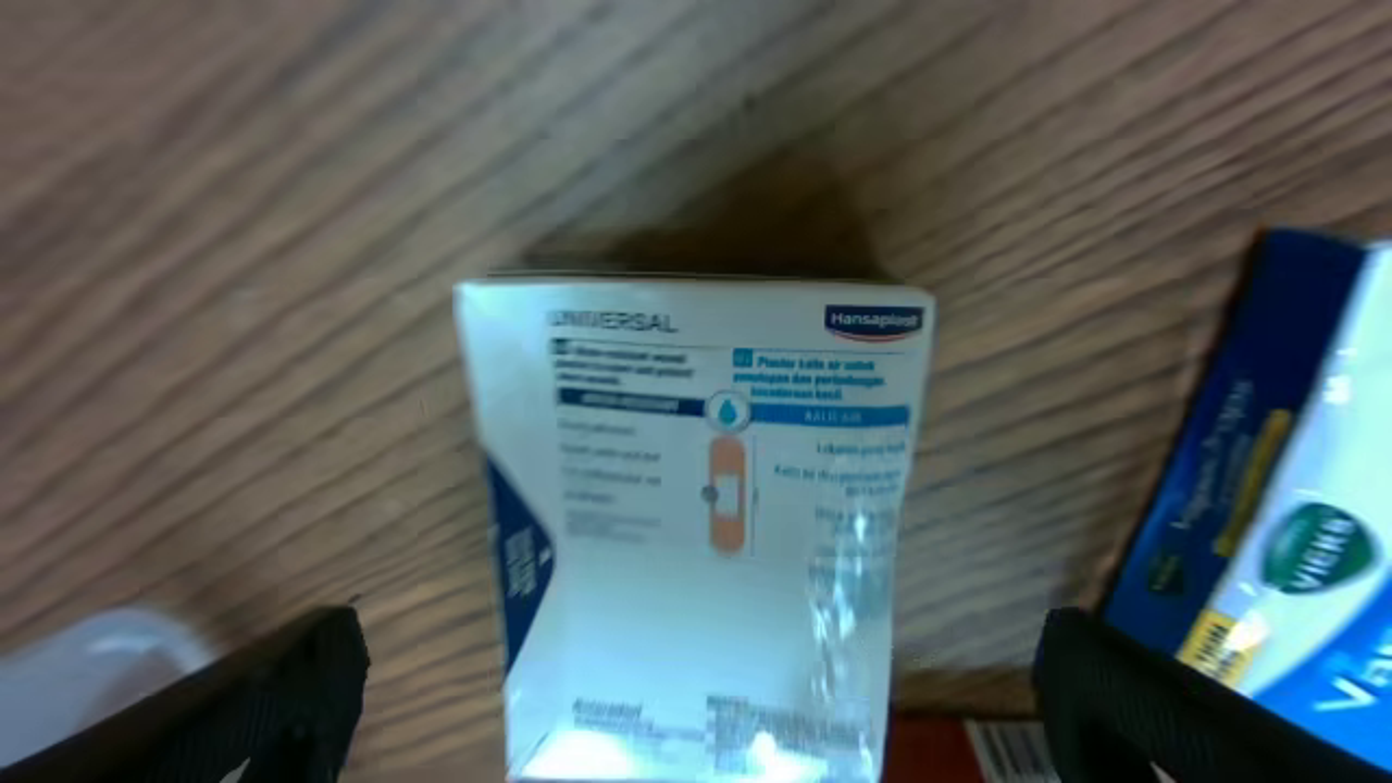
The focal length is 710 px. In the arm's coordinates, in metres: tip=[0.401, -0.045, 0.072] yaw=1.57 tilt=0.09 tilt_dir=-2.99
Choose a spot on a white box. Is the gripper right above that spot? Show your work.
White box: at (699, 405)
Spot straight below the gripper: (693, 510)
Offset right in the image ~ 0.001 m
Offset up in the image ~ 0.021 m
Image right, in the arm's axes = (cos(yaw), sin(yaw)) = (cos(1.57), sin(1.57)) = (0.001, 1.000)
Image up, in the arm's axes = (-sin(yaw), cos(yaw)) = (-1.000, 0.001)
Move = offset right * image right + offset up * image up = 0.001 * (0.001, 1.000) + 0.021 * (-1.000, 0.001) = (-0.021, 0.001) m
Goal = tip + move = (0.401, -0.045) + (-0.021, 0.001) = (0.380, -0.044) m
Distance to move = sqrt((-0.021)**2 + 0.001**2) = 0.021 m
Lined up (within 0.02 m)? 0.021 >= 0.02, so no
